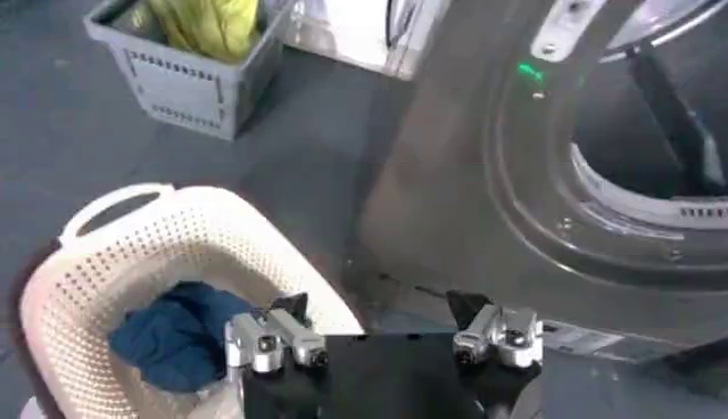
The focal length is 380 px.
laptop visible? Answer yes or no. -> No.
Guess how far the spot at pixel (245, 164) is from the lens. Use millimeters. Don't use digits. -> Eight hundred seventy-one millimetres.
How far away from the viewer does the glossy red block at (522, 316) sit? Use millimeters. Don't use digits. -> Not in view.
